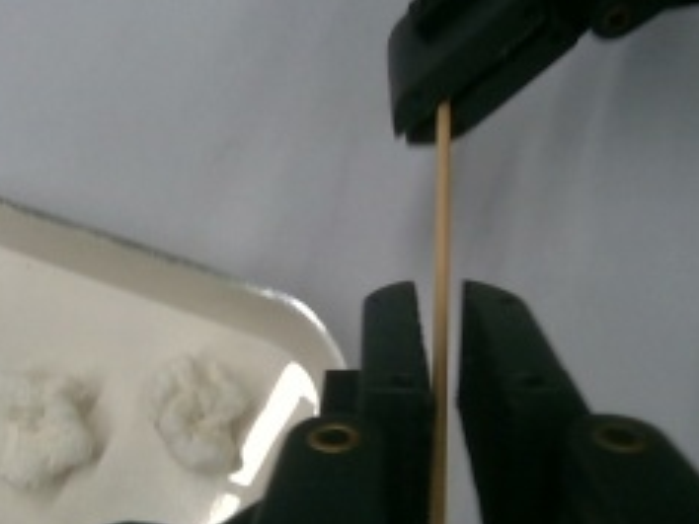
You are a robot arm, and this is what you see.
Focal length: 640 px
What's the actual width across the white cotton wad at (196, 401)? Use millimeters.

21

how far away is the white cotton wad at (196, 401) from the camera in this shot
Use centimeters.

14.8

